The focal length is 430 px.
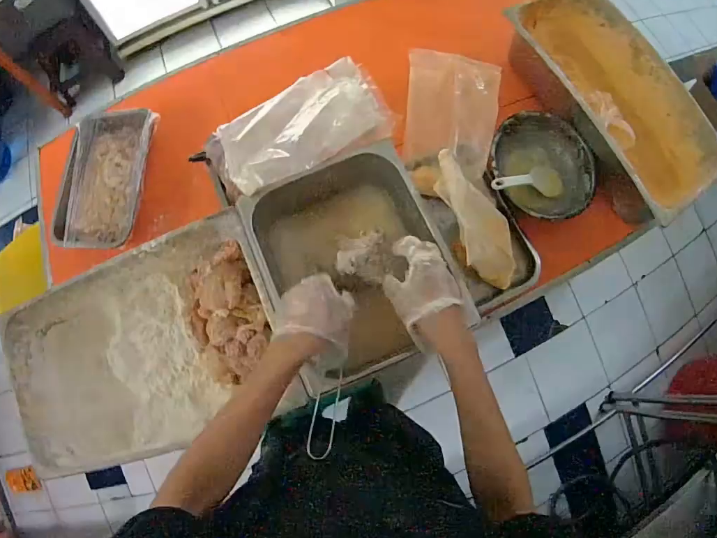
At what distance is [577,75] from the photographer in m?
0.78

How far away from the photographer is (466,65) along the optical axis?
675 millimetres

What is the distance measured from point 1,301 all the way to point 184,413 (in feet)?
2.42

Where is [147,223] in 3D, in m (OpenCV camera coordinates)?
(-0.411, -0.086, 0.766)

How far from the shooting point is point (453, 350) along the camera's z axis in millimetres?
482

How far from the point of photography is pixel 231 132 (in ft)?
2.12

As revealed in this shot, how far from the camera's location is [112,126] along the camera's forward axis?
0.78 m

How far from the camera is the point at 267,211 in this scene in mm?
735

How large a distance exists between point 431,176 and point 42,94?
203.3 centimetres

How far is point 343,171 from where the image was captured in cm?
74.1

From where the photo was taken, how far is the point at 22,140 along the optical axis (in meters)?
1.63

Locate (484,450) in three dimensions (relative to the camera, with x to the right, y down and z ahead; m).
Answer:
(0.148, 0.207, 0.447)

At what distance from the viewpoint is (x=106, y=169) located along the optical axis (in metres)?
0.76

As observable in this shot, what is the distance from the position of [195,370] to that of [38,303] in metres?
0.33

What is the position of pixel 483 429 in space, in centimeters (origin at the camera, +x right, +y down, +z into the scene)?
(14.6, 18.2, 45.4)

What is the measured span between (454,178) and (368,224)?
0.18 meters
